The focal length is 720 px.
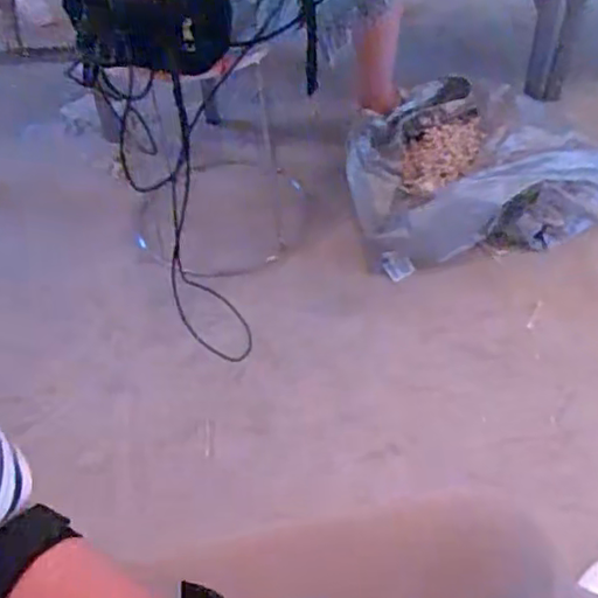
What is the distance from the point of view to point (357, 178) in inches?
55.44

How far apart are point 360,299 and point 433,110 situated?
467 millimetres

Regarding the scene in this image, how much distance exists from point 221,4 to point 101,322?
23.81 inches

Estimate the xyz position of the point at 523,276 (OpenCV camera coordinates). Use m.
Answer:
(0.411, -0.042, 1.336)

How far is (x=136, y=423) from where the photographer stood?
116.7 cm

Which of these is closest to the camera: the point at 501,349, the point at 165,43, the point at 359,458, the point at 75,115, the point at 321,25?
the point at 165,43

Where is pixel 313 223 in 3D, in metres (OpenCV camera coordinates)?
(0.029, -0.152, 1.459)

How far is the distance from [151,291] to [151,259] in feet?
0.354

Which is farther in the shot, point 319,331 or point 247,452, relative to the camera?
point 319,331

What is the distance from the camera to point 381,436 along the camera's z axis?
111.7 centimetres

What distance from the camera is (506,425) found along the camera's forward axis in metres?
1.102

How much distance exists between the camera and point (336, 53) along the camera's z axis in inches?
57.78

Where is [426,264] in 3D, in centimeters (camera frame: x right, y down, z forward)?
(23.5, -6.3, 133.9)

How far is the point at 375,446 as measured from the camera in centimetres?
111.0

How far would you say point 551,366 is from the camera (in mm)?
1219

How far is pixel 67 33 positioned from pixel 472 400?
106.6 centimetres

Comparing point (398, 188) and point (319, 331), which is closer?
point (319, 331)

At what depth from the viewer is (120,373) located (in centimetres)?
122.7

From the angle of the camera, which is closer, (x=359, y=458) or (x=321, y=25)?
(x=359, y=458)

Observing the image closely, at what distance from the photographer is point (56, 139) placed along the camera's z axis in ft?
5.407

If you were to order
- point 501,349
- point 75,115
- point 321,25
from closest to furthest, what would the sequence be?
point 501,349 < point 321,25 < point 75,115

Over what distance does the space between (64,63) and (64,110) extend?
0.394ft

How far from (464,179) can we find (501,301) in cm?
22.9
